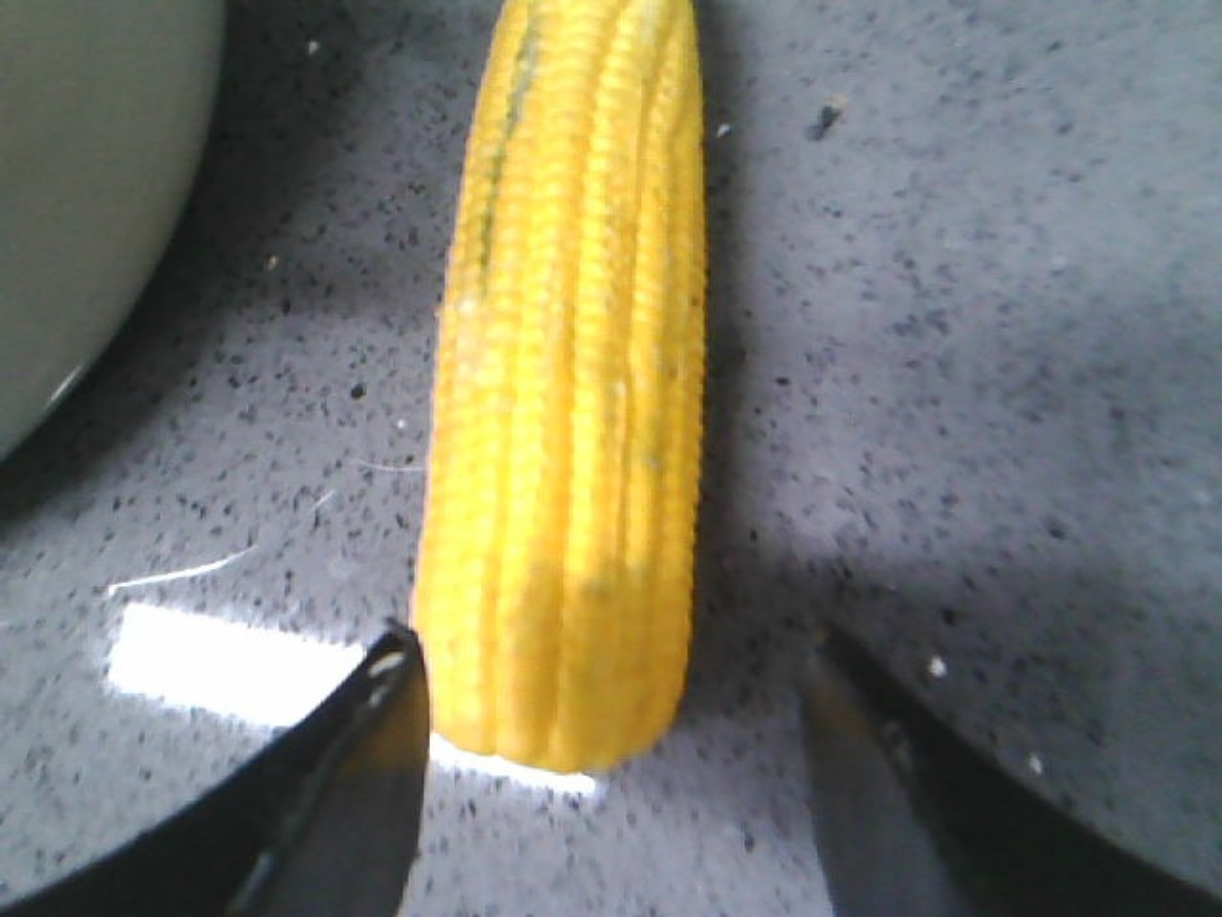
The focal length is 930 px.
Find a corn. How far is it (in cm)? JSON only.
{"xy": [554, 574], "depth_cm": 15.3}
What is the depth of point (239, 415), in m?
0.21
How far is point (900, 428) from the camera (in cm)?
19.4
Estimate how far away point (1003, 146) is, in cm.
20.1
